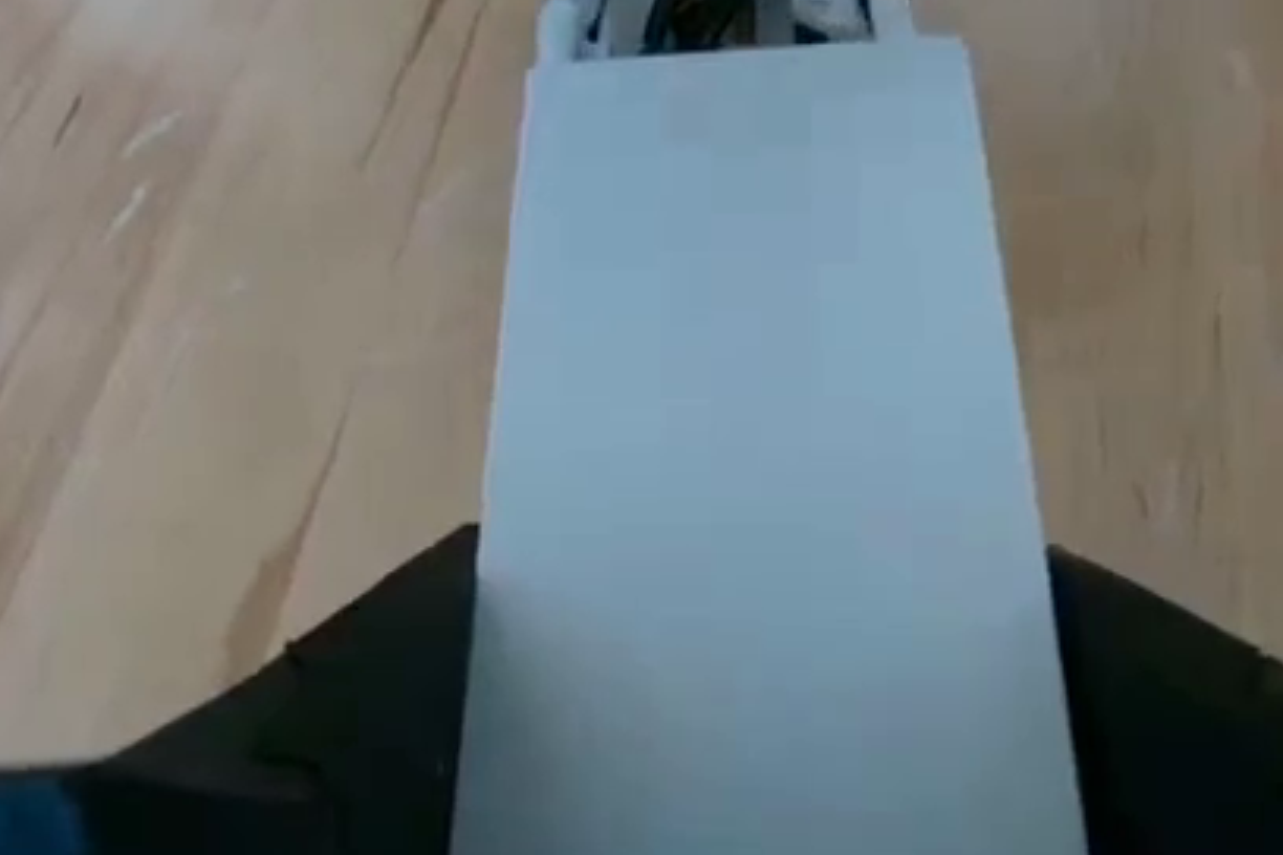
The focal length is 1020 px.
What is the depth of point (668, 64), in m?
0.10
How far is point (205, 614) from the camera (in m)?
0.14
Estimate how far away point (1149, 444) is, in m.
0.13
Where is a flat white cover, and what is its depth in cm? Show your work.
Position in the image: (756, 410)
Endpoints: (485, 506), (1033, 506)
Apparent size = 1033 − 485 = 548 px
Real size ≈ 4.6 cm
Depth = focal length × real size ÷ apparent size = 1020 × 4.6 ÷ 548 = 8.6 cm
